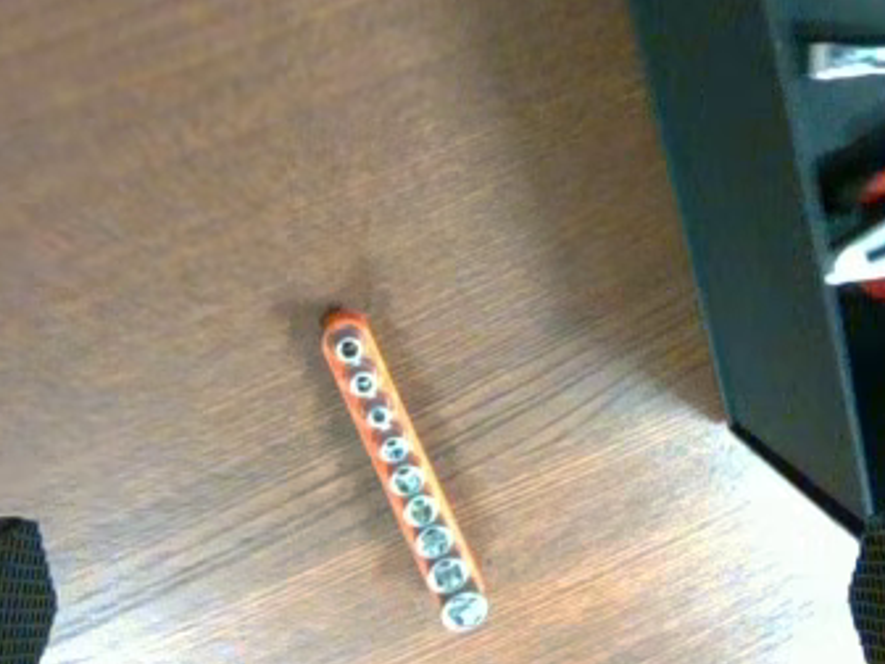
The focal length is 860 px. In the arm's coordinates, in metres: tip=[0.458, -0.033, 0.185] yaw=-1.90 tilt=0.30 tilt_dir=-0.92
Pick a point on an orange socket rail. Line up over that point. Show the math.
Orange socket rail: pixel (446, 559)
Spot straight below the gripper: (355, 237)
Gap right in the picture ≈ 0.029 m
Gap up in the picture ≈ -0.110 m
Picture right, in the arm's axes = (cos(yaw), sin(yaw)) = (cos(-1.90), sin(-1.90)) = (-0.323, -0.946)
Picture up, in the arm's axes = (-sin(yaw), cos(yaw)) = (0.946, -0.323)
Move = gap right · picture right + gap up · picture up = 0.029 · (-0.323, -0.946) + (-0.110) · (0.946, -0.323) = (-0.113, 0.008) m
Goal = tip + move = (0.458, -0.033) + (-0.113, 0.008) = (0.345, -0.025) m
Length of the move = √((-0.113)² + 0.008²) = 0.113 m
Lined up to begin with (within 0.02 m)? 0.113 ≥ 0.02, so no
